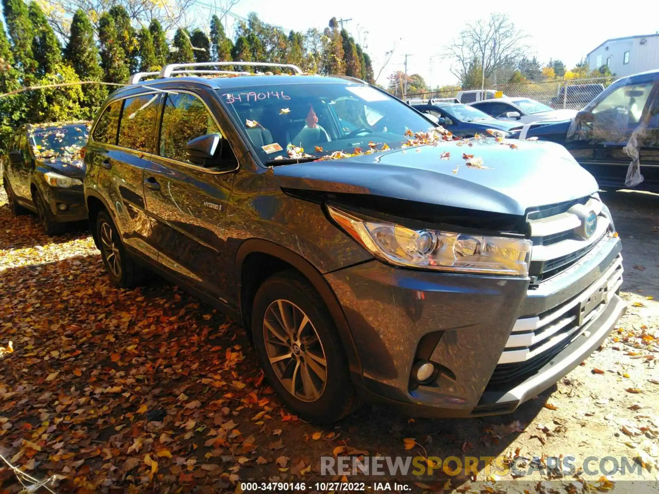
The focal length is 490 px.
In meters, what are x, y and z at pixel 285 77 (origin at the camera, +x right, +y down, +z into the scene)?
(-0.33, -1.29, 3.70)

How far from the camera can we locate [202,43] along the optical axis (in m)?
20.6

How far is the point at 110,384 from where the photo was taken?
3.44 meters

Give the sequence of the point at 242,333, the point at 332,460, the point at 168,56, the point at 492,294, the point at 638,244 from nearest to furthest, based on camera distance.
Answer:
the point at 492,294 < the point at 332,460 < the point at 242,333 < the point at 638,244 < the point at 168,56

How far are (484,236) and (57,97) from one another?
1503cm

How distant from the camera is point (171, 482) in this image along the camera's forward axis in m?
2.49

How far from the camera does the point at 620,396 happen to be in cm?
287

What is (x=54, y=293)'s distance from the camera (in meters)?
5.32

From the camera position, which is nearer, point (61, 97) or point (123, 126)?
point (123, 126)

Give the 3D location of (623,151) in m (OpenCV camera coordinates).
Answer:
(3.98, -1.30, 6.57)

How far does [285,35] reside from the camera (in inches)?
997

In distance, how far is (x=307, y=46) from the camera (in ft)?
91.8

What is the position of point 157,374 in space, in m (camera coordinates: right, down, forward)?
(-1.24, 0.92, 3.52)

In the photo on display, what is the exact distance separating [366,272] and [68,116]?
48.1 feet

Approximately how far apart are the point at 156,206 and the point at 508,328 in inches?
108

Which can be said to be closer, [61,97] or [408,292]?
[408,292]

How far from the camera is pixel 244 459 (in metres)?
2.59

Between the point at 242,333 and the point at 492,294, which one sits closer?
the point at 492,294

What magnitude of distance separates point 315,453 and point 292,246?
1.12 m

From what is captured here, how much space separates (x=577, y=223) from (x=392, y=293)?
3.50 ft

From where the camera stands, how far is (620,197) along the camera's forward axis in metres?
7.89

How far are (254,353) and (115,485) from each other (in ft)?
4.37

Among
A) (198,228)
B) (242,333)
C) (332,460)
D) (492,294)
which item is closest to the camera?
(492,294)
